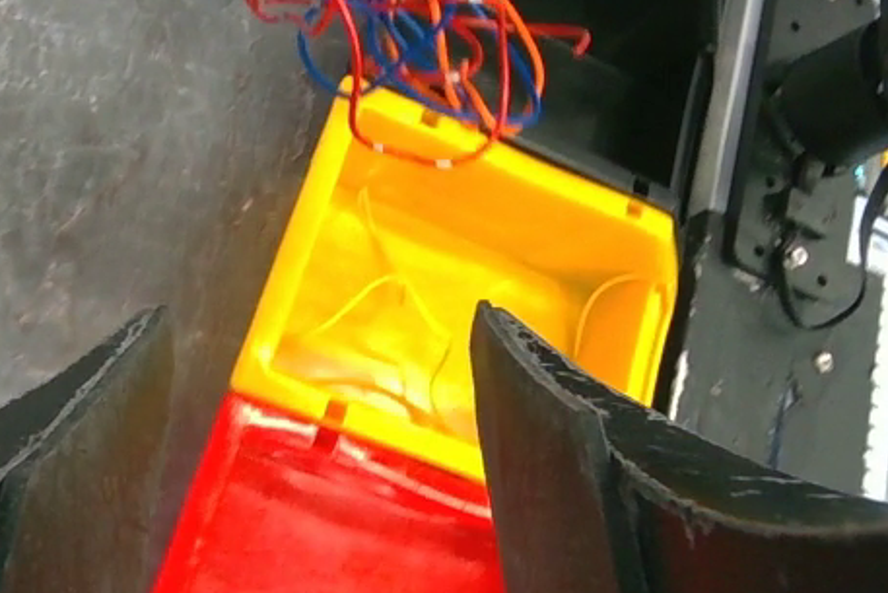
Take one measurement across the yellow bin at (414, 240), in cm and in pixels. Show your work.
True size ≈ 11.8 cm
Opposite edges: (416, 456), (525, 154)
Size in pixels = √((525 - 416)² + (456 - 154)²) = 321 px
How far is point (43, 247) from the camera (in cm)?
33.3
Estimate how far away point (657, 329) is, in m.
0.358
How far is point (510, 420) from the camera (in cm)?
11.8
